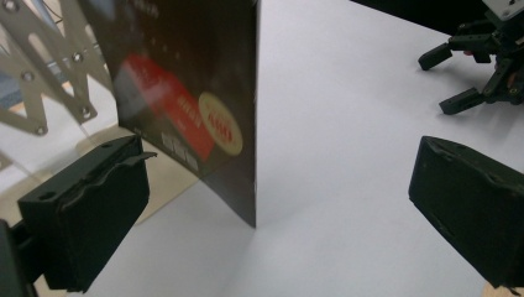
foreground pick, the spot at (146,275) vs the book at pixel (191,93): book at pixel (191,93)
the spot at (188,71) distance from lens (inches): 6.2
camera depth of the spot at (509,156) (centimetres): 30.8
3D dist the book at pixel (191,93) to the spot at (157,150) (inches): 6.2
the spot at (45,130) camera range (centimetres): 27.6
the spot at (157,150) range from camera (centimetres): 30.7
